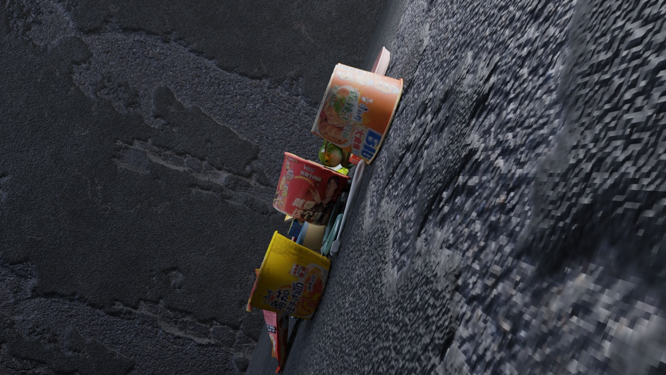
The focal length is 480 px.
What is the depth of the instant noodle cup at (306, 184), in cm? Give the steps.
Edge pixels: (283, 162), (347, 186)
True size: about 13.2 cm
Size in the image = sqrt((347 - 283)^2 + (186 - 162)^2) = 68 px
Depth = focal length * true size / size in the image = 480 * 13.2 / 68 = 93.2 cm
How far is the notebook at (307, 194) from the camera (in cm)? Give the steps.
Edge pixels: (282, 166), (345, 187)
True size: about 16.8 cm
Size in the image = sqrt((345 - 282)^2 + (187 - 166)^2) = 66 px
Depth = focal length * true size / size in the image = 480 * 16.8 / 66 = 122.2 cm
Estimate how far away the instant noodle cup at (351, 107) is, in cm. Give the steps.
Edge pixels: (371, 72), (342, 149)
True size: about 13.5 cm
Size in the image = sqrt((371 - 342)^2 + (149 - 72)^2) = 82 px
Depth = focal length * true size / size in the image = 480 * 13.5 / 82 = 79.0 cm
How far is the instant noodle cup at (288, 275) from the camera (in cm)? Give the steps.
Edge pixels: (279, 233), (248, 311)
True size: about 14.4 cm
Size in the image = sqrt((279 - 248)^2 + (311 - 233)^2) = 84 px
Depth = focal length * true size / size in the image = 480 * 14.4 / 84 = 82.3 cm
